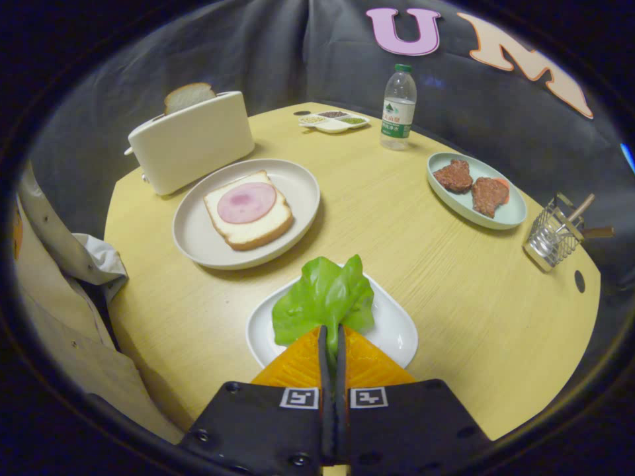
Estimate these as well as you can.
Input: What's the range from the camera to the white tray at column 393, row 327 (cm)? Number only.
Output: 18.9
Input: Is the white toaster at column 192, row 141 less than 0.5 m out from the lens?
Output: yep
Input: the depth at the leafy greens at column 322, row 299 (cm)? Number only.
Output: 14.8
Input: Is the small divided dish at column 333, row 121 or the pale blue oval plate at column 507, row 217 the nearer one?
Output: pale blue oval plate
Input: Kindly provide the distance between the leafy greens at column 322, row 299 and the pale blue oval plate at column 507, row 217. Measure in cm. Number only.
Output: 34.0
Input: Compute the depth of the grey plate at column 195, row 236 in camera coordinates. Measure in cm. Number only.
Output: 26.2
